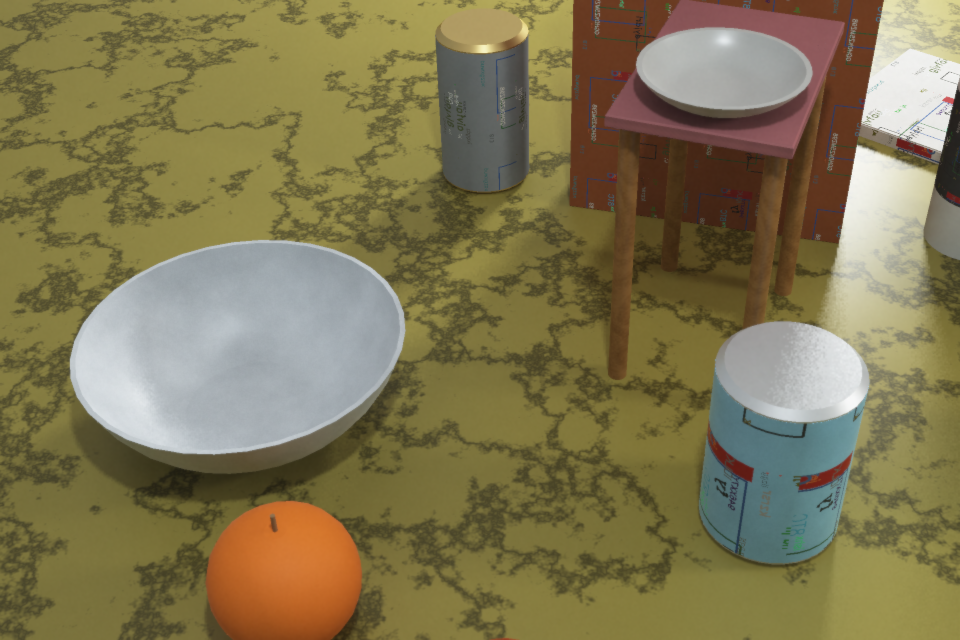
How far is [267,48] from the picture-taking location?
113.4cm

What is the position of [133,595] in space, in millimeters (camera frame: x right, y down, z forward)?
(-181, 144, 651)

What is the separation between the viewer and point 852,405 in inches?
23.30

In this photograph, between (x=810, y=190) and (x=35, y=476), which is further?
(x=810, y=190)

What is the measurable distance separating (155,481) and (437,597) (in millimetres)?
185

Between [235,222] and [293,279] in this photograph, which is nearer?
[293,279]

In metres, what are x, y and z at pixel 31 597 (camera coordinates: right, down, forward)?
(-0.234, 0.145, 0.652)

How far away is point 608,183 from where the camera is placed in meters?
0.90

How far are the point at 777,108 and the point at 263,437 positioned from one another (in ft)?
1.13

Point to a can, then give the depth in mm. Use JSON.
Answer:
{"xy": [483, 99], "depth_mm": 882}

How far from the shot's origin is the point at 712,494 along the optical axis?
650 millimetres

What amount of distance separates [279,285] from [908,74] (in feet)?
1.87

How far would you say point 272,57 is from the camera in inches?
44.07

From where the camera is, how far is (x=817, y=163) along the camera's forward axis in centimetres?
84.0

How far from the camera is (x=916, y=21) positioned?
1.14 meters

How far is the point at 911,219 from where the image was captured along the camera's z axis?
894 millimetres

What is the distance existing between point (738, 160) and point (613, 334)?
186 millimetres

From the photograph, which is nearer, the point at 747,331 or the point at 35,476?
the point at 747,331
